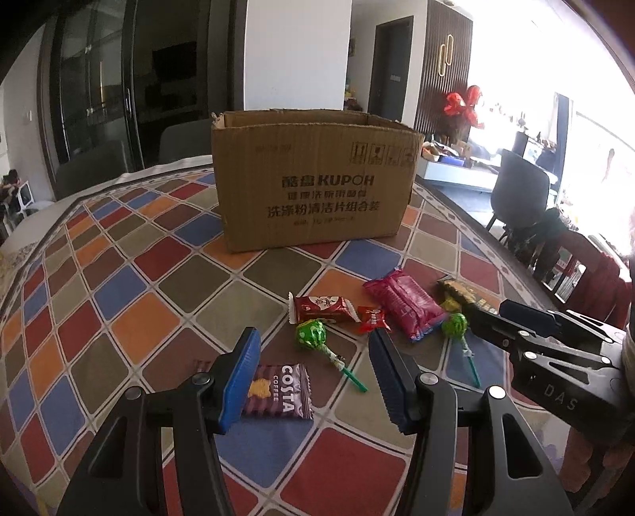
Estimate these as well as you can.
please estimate depth for the open cardboard box at (x=313, y=181)
(Unit: centimeters) Roughly is fine. Tell me briefly. 24 cm from the camera.
Find the distance between the Costa packet at (x=278, y=390) and the camera. (Unit: centimeters) Roughly is fine. Tell me briefly. 16 cm from the camera.
The patterned tablecloth at (x=131, y=285) is how far from the camera (centimeters)? Roughly is fine. Tell me briefly. 23 cm or so.
